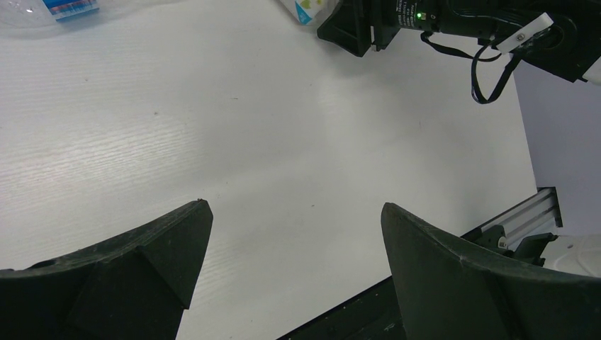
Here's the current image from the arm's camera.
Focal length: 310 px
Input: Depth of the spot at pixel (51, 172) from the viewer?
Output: 11.5in
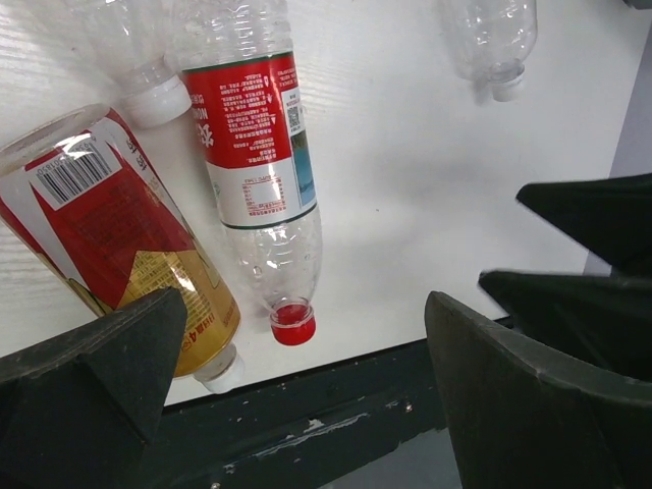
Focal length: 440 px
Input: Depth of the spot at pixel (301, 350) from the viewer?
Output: 15.1in
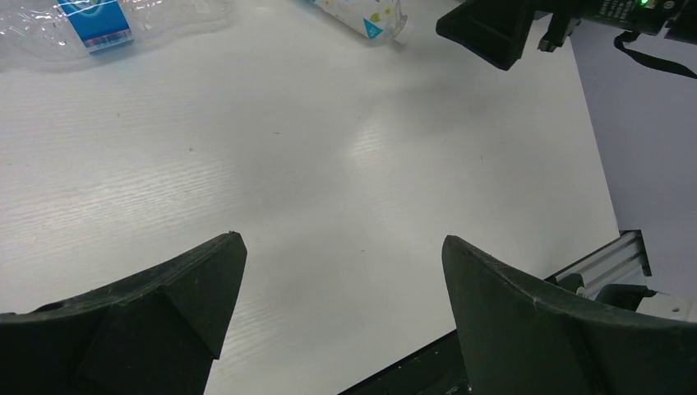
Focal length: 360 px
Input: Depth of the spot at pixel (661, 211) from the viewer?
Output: 25.5in
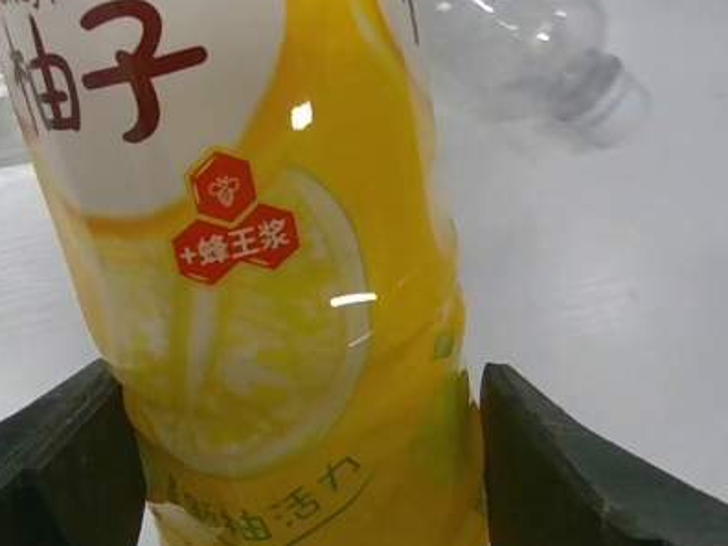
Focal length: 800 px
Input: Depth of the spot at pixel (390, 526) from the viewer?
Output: 4.5in
